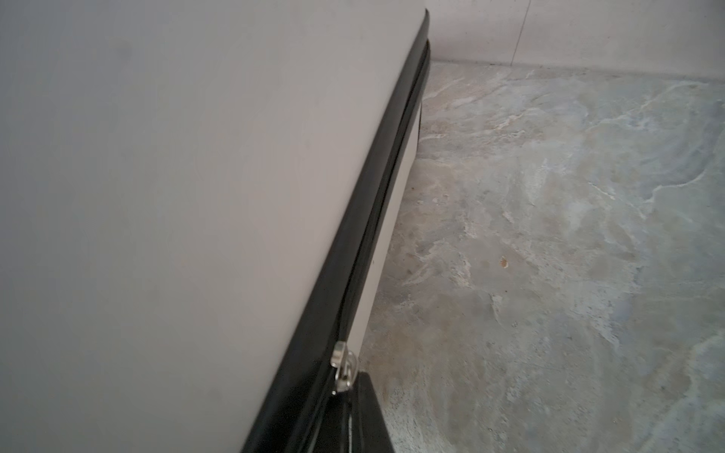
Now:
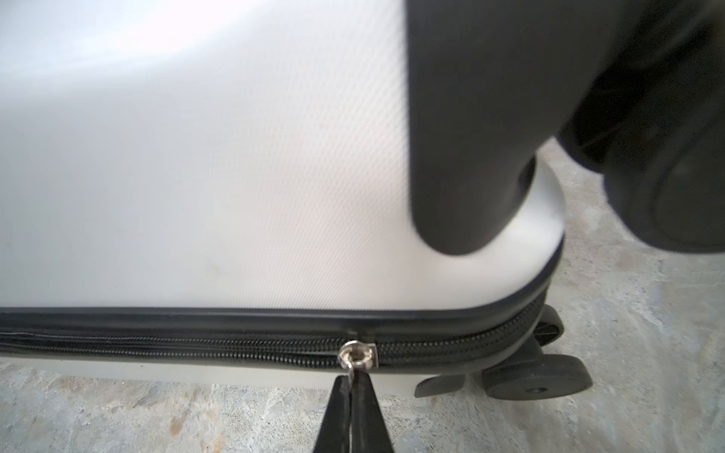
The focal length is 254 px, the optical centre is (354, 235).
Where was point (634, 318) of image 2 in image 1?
[590, 336]
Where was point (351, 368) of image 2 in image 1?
moved
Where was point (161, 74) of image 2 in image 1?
out of view
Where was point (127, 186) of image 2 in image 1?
out of view
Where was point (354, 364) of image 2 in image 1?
moved
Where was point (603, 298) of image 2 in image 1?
[563, 312]
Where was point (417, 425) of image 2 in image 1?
hidden
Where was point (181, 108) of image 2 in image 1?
out of view
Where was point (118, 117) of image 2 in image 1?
out of view
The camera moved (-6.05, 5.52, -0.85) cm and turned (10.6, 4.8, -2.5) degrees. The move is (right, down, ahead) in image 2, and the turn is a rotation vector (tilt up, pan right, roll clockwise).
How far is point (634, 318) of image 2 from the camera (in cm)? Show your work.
Same point in image 1: (590, 336)
Lens distortion: small
With the camera's turn undone = (590, 336) rotated by (-10.6, -4.8, 2.5) degrees = (568, 396)
Disparity in y = 396 - 318 = 78 px
Pixels from centre = 396 - 235 = 161 px
Depth = (focal length × move down - pixels from centre × move ahead) / disparity = (254 × 5.52 - 161 × (-0.85)) / 78 = (1402.08 - (-136.85)) / 78 = 1538.93 / 78 = 19.7 cm
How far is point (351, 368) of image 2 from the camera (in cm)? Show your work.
Same point in image 1: it moved, so can't triangulate
Depth ≈ 8.8 cm
